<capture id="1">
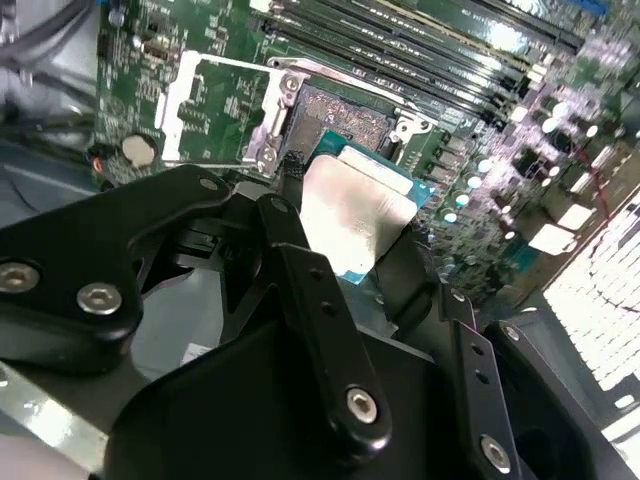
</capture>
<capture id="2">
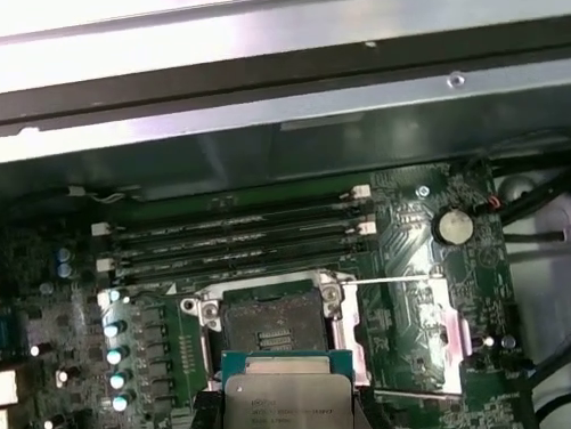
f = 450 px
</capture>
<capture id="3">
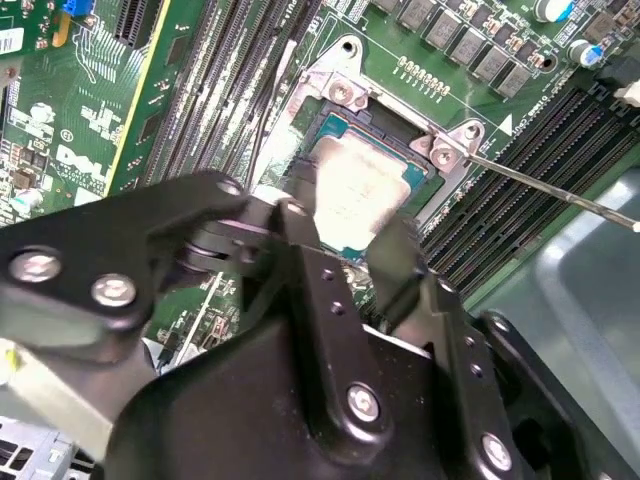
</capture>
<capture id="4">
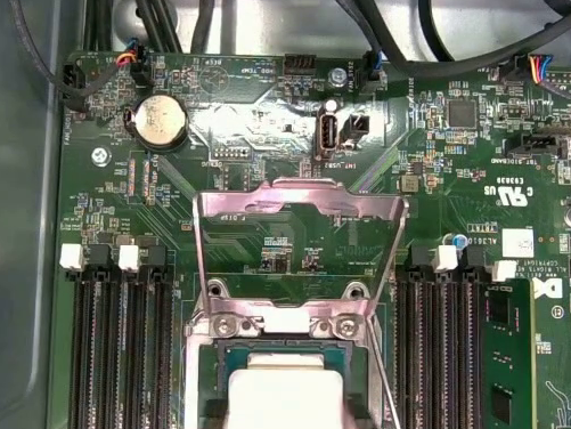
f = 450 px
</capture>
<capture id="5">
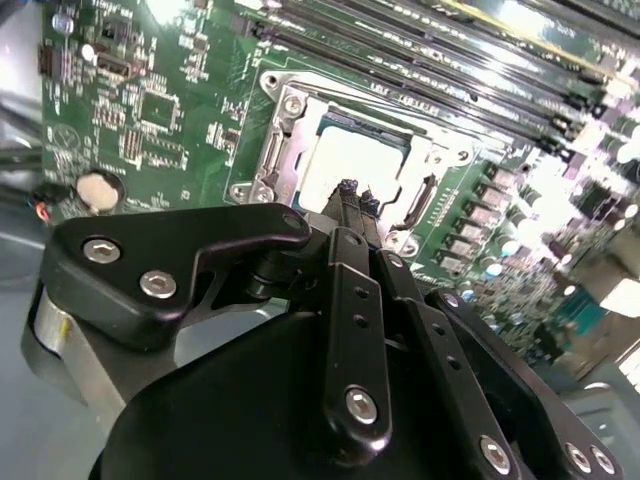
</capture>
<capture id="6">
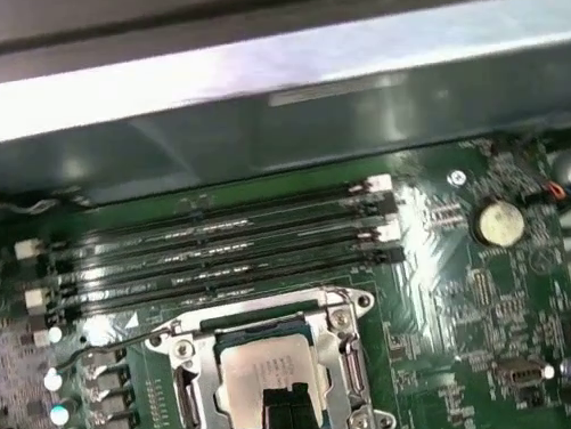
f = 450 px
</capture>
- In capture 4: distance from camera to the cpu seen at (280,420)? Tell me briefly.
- Depth: 6.4 inches.
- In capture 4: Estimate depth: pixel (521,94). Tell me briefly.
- The depth is 7.7 inches.
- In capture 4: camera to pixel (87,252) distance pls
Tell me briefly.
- Roughly 6.7 inches.
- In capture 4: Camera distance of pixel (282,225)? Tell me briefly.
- I'd estimate 7.1 inches.
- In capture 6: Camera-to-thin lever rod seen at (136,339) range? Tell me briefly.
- The depth is 7.6 inches.
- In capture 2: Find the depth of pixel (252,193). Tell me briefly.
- About 10.6 inches from the camera.
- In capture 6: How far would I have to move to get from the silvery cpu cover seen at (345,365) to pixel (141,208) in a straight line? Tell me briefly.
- Looks like 4.4 inches.
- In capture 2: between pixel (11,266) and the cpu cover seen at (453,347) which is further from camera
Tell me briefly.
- It would be pixel (11,266).
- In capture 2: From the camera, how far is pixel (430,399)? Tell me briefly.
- 10.3 inches or so.
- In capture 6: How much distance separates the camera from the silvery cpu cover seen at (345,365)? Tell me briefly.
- Its depth is about 7.7 inches.
